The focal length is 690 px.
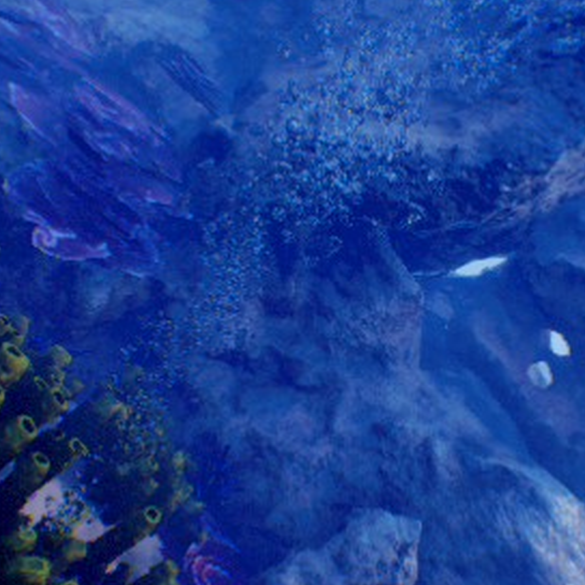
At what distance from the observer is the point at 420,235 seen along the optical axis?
7.47 metres

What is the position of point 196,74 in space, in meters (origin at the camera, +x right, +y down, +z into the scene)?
(-1.02, -2.45, 8.08)

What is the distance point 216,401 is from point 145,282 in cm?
138

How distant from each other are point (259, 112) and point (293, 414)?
10.9ft

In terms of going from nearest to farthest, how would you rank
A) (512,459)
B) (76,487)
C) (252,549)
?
(76,487) → (252,549) → (512,459)

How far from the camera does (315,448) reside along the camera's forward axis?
22.7 ft

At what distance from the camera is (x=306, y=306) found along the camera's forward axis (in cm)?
746

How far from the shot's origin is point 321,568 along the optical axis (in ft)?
19.0

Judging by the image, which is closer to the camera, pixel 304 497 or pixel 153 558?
pixel 153 558

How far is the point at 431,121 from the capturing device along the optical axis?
7.08 metres

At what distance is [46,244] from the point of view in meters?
5.97

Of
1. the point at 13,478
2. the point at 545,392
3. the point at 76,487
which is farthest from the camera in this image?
the point at 545,392

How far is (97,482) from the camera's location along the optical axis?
5.14 meters

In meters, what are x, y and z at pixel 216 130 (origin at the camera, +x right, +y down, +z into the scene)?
(-0.78, -1.77, 7.79)

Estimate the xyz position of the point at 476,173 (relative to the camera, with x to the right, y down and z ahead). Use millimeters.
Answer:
(1776, -1128, 6419)

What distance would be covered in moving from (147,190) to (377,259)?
99.1 inches

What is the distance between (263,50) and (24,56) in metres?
2.64

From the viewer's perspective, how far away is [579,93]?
251 inches

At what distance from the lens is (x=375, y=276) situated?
7642 millimetres

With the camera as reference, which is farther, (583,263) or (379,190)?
(583,263)

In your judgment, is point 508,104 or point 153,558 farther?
point 508,104

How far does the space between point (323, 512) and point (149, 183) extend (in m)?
3.58

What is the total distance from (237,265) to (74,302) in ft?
5.57
